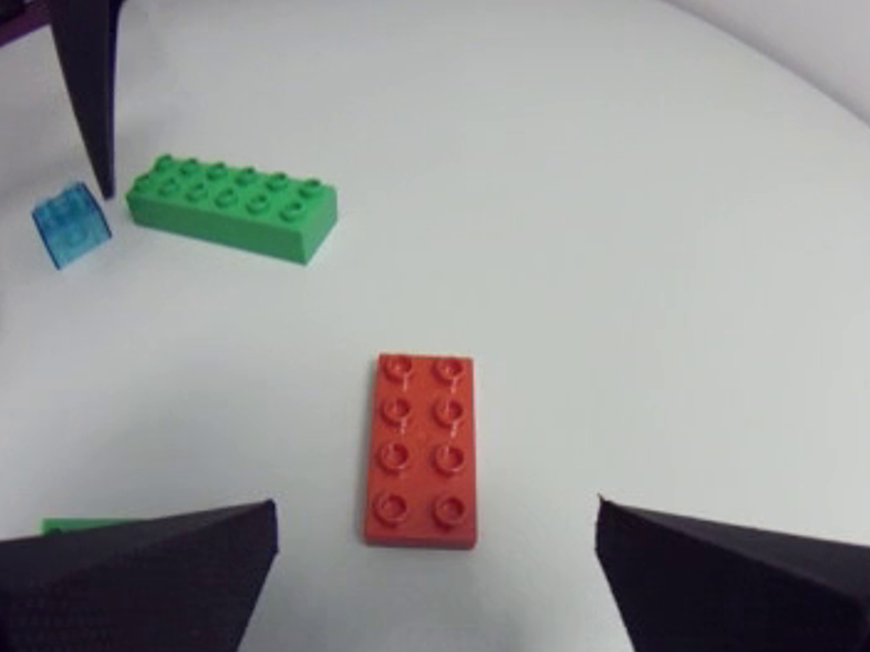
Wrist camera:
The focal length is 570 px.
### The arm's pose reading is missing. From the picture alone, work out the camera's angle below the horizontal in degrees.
50

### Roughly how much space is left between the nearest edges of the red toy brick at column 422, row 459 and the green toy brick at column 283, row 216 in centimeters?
6.1

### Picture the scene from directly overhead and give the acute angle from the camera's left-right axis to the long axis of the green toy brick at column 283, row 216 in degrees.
18

